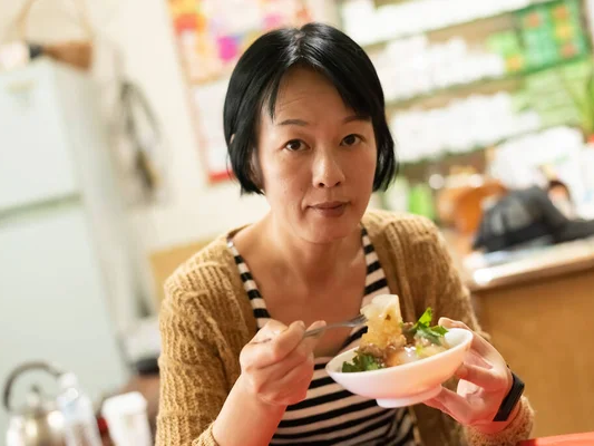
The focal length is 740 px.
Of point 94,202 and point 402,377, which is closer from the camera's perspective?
point 402,377

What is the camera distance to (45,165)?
3.01m

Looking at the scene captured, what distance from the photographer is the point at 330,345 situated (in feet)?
4.22

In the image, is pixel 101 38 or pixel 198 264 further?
pixel 101 38

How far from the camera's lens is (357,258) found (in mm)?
1376

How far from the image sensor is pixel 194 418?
1.15 metres

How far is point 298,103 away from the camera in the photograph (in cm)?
110

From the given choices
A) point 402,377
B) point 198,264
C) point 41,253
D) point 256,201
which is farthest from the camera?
point 256,201

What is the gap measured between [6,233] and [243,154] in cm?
216

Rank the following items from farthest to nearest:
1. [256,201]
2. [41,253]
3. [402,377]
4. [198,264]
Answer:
[256,201]
[41,253]
[198,264]
[402,377]

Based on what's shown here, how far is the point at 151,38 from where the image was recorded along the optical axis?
11.7 feet

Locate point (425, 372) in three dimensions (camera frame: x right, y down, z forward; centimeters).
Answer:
(15, 17, 84)

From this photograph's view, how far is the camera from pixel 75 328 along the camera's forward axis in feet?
10.2

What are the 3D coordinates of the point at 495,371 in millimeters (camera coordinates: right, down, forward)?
(278, 208, 1026)

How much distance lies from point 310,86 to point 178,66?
103 inches

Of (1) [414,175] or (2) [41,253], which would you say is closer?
(2) [41,253]

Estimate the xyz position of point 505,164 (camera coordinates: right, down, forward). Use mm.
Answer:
(931, -261, 3279)

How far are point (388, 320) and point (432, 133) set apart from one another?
2.65 metres

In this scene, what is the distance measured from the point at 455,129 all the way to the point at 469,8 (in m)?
0.57

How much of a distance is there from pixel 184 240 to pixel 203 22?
1.06 m

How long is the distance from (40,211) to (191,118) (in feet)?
2.95

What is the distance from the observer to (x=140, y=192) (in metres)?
3.64

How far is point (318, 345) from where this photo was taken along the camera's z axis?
1.28 m
